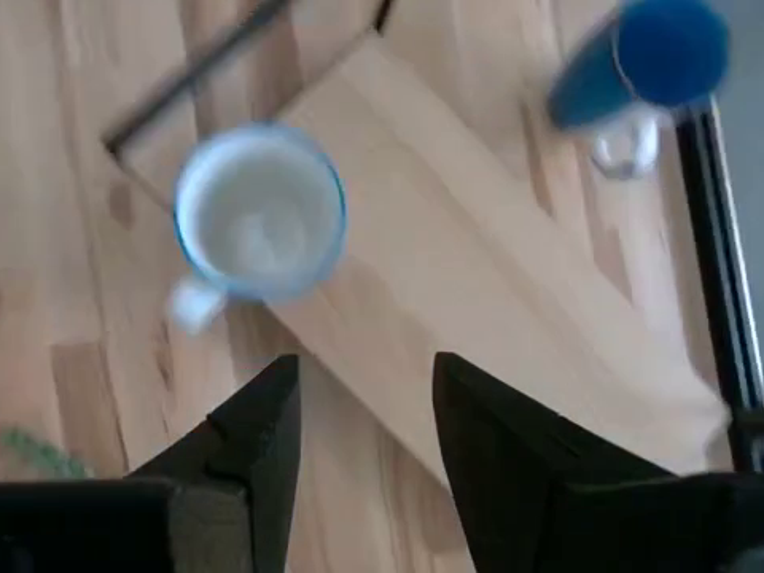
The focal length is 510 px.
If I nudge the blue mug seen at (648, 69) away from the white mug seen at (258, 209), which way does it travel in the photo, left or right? right
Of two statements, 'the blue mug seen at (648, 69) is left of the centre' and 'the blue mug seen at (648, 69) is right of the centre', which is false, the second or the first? the first
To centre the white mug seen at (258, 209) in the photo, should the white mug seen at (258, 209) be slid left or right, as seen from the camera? right
